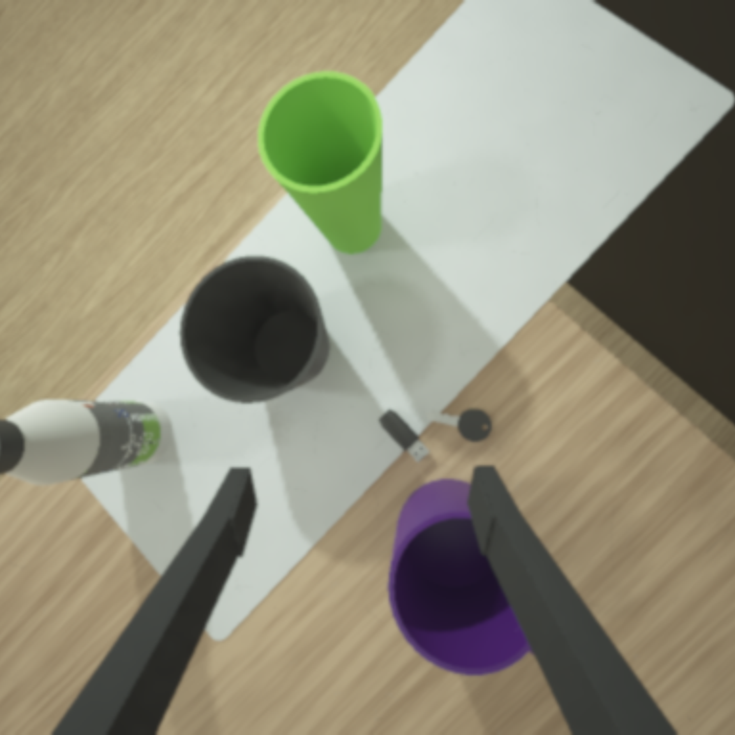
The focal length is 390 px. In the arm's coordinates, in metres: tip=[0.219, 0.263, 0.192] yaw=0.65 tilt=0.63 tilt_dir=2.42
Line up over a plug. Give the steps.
Plug: pixel (402, 435)
Spot straight below the gripper: (394, 438)
Error right in the image ≈ 0.007 m
Error up in the image ≈ 0.002 m
Image right, in the arm's axes = (cos(yaw), sin(yaw)) = (cos(0.65), sin(0.65)) = (0.796, 0.605)
Image up, in the arm's axes = (-sin(yaw), cos(yaw)) = (-0.605, 0.796)
Move = error right × image right + error up × image up = 0.007 × (0.796, 0.605) + 0.002 × (-0.605, 0.796) = (0.004, 0.006) m
Goal = tip + move = (0.219, 0.263) + (0.004, 0.006) = (0.223, 0.269) m
Distance to move = √(0.004² + 0.006²) = 0.007 m
Already lined up (within 0.02 m)? 0.007 < 0.02, so yes
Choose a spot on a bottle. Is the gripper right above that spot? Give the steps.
Bottle: pixel (62, 441)
Spot straight below the gripper: (394, 438)
Error right in the image ≈ -0.187 m
Error up in the image ≈ 0.004 m
Image right, in the arm's axes = (cos(yaw), sin(yaw)) = (cos(0.65), sin(0.65)) = (0.796, 0.605)
Image up, in the arm's axes = (-sin(yaw), cos(yaw)) = (-0.605, 0.796)
Move = error right × image right + error up × image up = -0.187 × (0.796, 0.605) + 0.004 × (-0.605, 0.796) = (-0.151, -0.110) m
Goal = tip + move = (0.219, 0.263) + (-0.151, -0.110) = (0.068, 0.153) m
Distance to move = √((-0.151)² + (-0.110)²) = 0.187 m
Lined up (within 0.02 m)? 0.187 ≥ 0.02, so no
